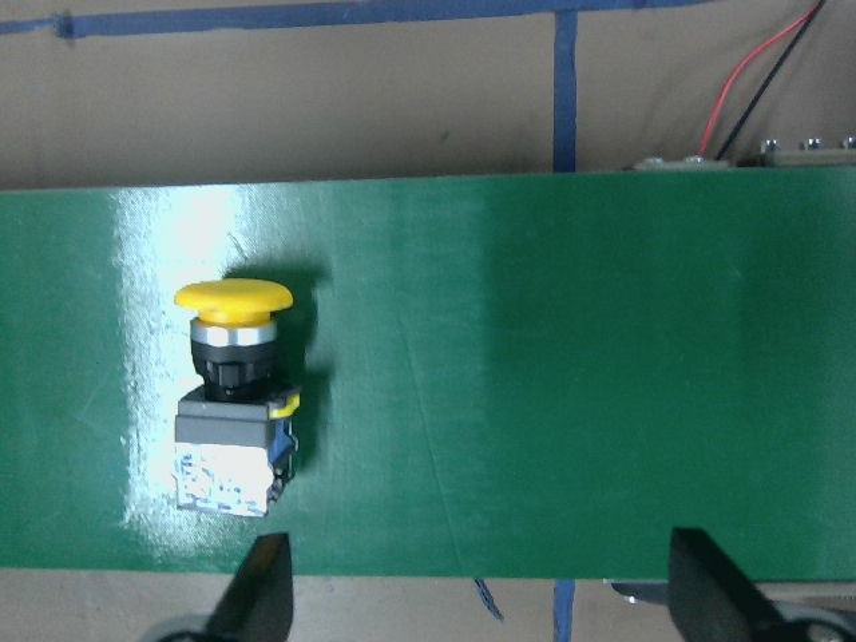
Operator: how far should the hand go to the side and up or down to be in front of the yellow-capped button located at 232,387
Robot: 8.0 centimeters left, 2.9 centimeters up.
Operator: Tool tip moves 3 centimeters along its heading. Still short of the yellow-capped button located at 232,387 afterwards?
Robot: Yes.
